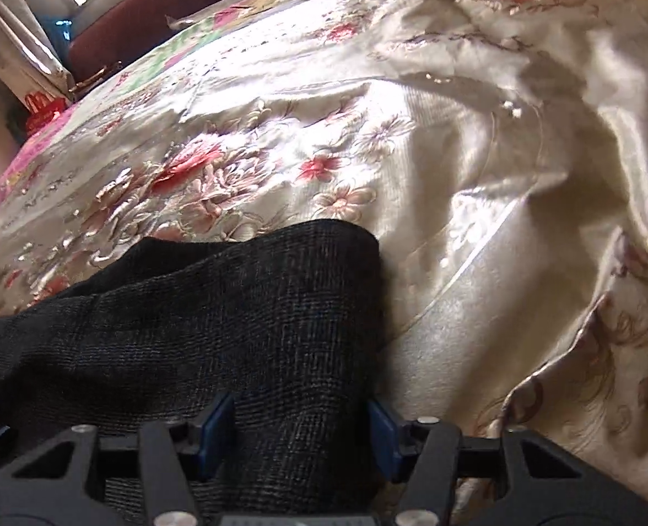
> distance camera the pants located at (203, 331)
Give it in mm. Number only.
183
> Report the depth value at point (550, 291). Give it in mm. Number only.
160
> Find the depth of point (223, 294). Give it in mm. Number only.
194
